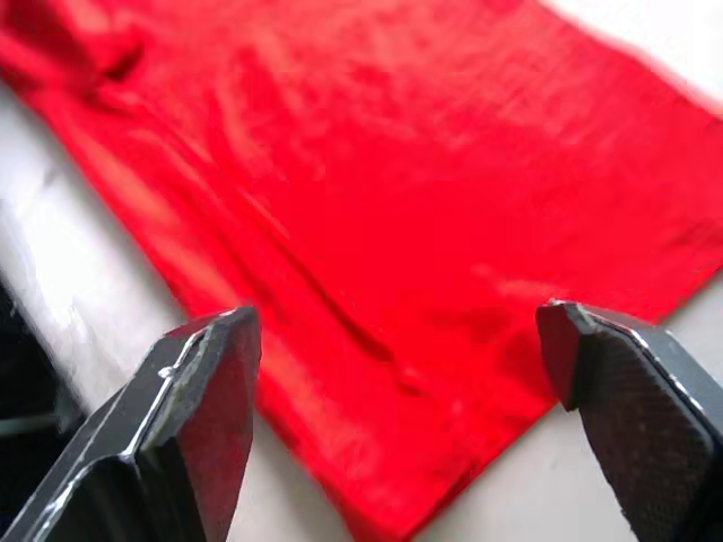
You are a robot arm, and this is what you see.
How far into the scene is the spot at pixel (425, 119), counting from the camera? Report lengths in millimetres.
Approx. 179 millimetres.
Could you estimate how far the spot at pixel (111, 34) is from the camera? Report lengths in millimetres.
Approx. 205 millimetres.
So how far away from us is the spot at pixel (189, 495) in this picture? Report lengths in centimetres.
Approx. 6.1 centimetres.
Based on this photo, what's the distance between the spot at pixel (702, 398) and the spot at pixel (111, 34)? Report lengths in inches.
Approx. 9.9 inches.
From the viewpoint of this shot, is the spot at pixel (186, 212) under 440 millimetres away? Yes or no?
Yes.
